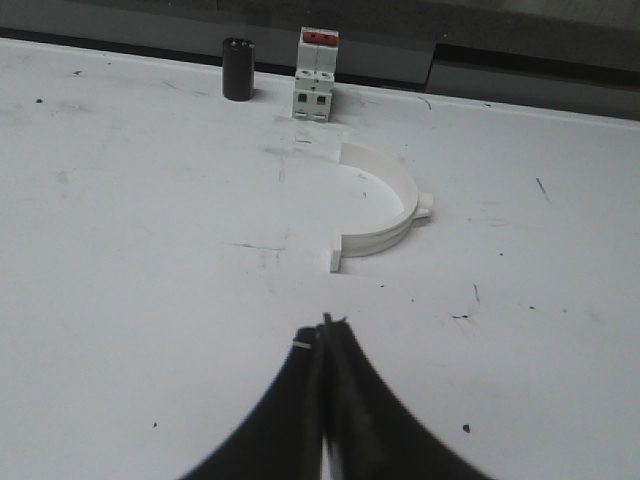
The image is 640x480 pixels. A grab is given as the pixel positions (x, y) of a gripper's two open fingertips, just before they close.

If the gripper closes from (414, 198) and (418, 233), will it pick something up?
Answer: No

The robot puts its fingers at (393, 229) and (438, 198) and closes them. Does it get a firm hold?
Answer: No

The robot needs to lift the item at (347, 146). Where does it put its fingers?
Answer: [[388, 210], [444, 219]]

